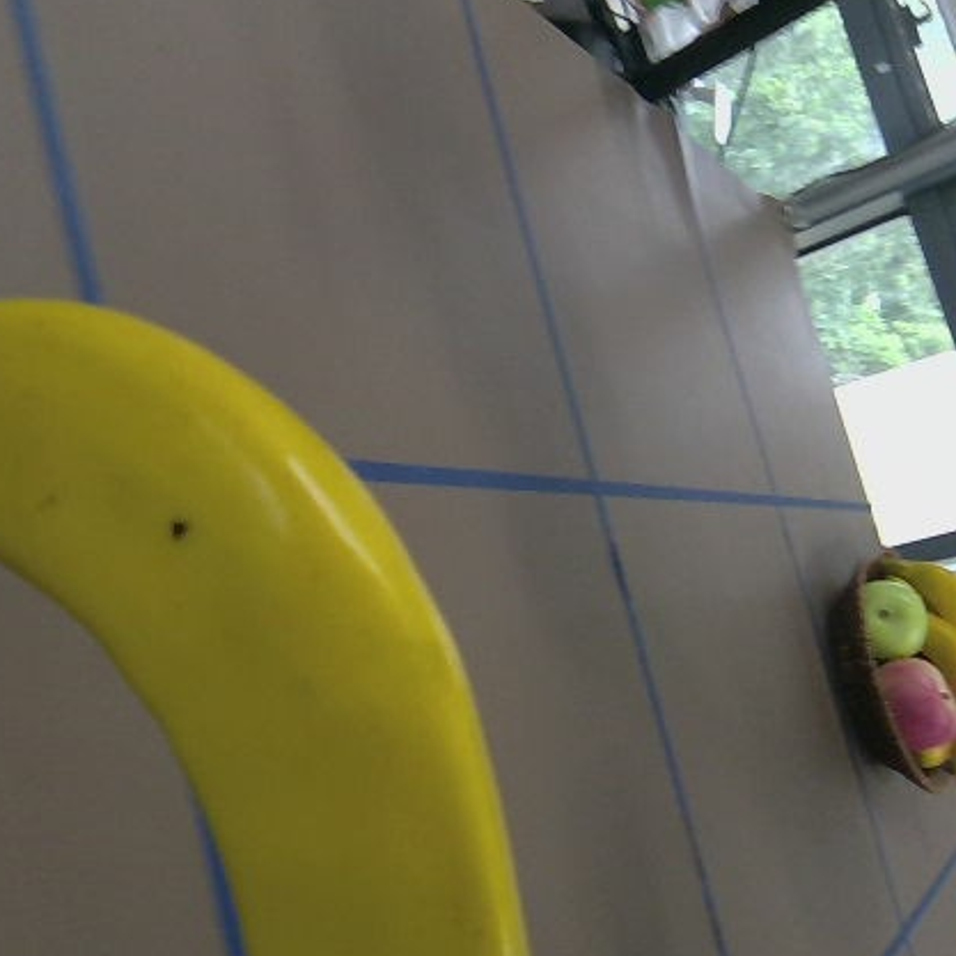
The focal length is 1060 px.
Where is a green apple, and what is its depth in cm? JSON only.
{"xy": [897, 617], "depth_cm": 89.5}
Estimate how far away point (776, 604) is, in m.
0.796
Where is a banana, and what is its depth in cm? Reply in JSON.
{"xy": [88, 445], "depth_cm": 12.6}
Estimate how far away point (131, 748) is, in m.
0.341
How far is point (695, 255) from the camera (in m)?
0.882
